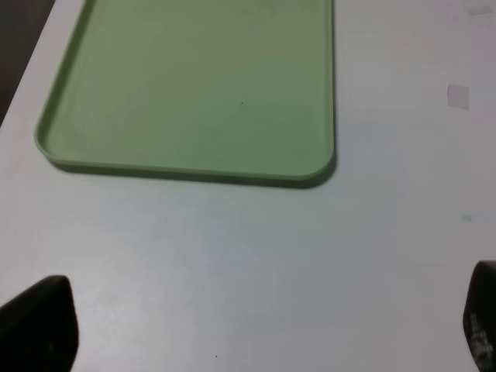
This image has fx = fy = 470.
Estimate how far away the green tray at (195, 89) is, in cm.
45.8
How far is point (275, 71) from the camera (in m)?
0.49
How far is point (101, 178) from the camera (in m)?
0.42
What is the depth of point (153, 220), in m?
0.40
